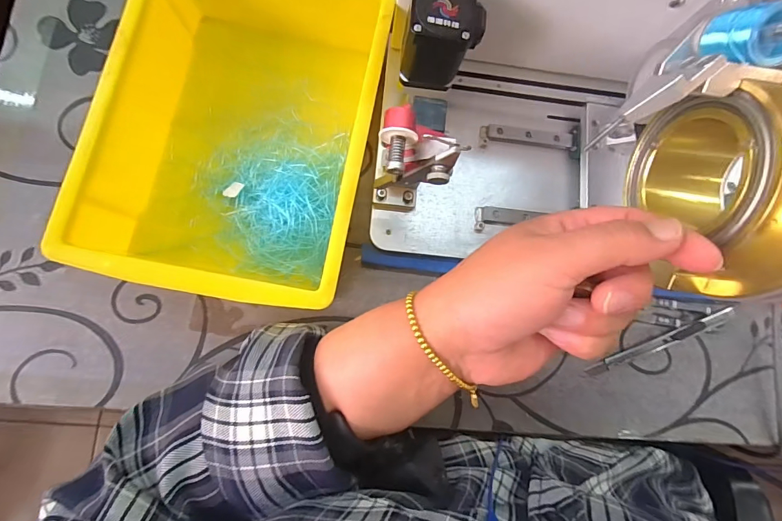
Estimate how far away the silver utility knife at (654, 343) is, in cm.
33.6
